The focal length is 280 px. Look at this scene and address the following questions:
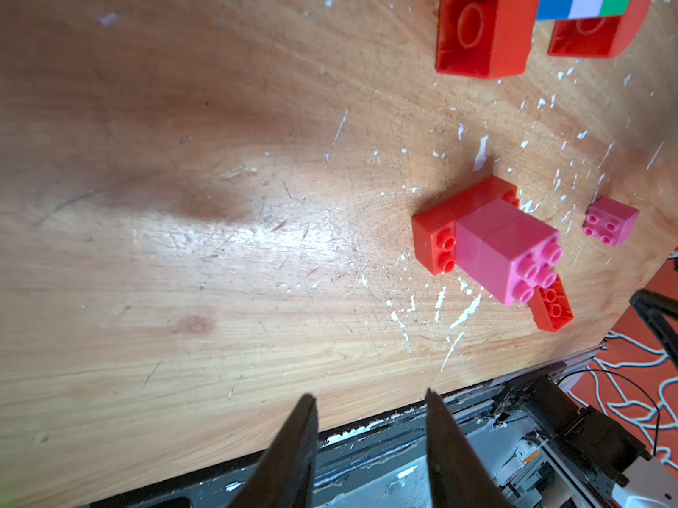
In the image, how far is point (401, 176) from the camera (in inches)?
5.62

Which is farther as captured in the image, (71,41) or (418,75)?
(418,75)

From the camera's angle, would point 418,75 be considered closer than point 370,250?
Yes

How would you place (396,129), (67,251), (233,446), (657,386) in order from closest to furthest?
1. (67,251)
2. (396,129)
3. (233,446)
4. (657,386)

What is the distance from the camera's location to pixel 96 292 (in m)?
0.115

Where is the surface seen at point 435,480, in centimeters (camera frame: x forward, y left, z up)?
(7.7, -2.7, -5.8)

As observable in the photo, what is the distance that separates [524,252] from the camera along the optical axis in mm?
122

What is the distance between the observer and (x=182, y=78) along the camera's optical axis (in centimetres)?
9.2

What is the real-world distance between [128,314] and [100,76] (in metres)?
0.081

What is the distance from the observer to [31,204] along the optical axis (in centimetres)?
9.5

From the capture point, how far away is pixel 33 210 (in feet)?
0.315

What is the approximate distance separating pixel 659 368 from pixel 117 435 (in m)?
0.856

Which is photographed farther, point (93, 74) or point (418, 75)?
point (418, 75)

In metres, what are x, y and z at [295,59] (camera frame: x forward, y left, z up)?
(0.100, 0.015, 0.064)

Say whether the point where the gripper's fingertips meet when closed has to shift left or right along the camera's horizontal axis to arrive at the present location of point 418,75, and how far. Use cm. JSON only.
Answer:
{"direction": "right", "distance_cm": 2.5}

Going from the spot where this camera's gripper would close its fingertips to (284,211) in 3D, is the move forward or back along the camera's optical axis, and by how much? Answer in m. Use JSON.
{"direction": "forward", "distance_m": 0.032}

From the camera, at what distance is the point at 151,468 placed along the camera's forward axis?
0.177m

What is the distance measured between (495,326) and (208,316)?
0.873ft

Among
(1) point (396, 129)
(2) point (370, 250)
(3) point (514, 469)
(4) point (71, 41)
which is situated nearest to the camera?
(4) point (71, 41)

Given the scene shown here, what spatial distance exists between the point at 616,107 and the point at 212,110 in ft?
0.874

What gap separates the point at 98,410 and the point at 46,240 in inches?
3.26

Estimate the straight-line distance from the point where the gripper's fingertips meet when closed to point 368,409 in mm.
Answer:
176

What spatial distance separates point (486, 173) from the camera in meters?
0.166

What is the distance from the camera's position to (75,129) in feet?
0.294

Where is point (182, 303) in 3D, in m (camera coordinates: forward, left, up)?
(0.131, 0.067, -0.020)

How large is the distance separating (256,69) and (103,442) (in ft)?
0.577

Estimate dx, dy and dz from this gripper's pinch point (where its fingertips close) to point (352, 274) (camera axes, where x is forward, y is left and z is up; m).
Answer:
(0.068, 0.001, 0.037)
